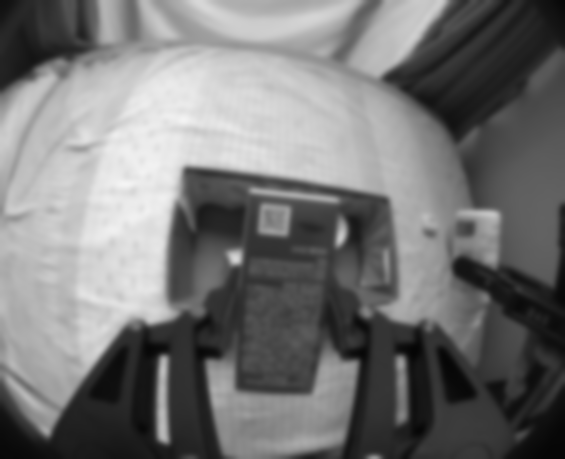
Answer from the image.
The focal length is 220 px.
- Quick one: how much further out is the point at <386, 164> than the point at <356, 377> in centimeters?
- 16.0 centimetres.
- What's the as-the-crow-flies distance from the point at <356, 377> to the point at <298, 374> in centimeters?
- About 34.6 centimetres.
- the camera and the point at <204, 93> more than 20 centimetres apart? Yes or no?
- yes
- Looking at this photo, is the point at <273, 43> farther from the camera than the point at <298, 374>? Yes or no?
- yes
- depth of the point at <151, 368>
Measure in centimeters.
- Roughly 5.5 centimetres from the viewpoint.
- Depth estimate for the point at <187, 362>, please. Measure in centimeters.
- 5.2 centimetres, roughly.
